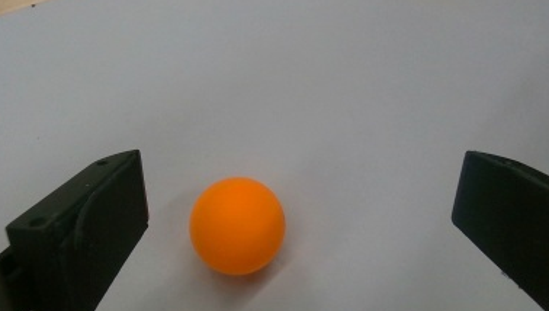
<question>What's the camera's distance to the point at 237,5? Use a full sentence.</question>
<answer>Seen from the camera, the point at 237,5 lies at a depth of 25.6 centimeters.</answer>
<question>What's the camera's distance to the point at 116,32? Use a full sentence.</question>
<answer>Seen from the camera, the point at 116,32 lies at a depth of 22.1 centimeters.</answer>
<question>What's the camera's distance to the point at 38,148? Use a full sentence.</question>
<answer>Seen from the camera, the point at 38,148 lies at a depth of 16.5 centimeters.</answer>
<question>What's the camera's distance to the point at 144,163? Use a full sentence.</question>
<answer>Seen from the camera, the point at 144,163 lies at a depth of 16.8 centimeters.</answer>
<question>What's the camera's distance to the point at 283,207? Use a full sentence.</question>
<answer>Seen from the camera, the point at 283,207 lies at a depth of 16.4 centimeters.</answer>
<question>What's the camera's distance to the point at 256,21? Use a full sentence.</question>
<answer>Seen from the camera, the point at 256,21 lies at a depth of 24.7 centimeters.</answer>
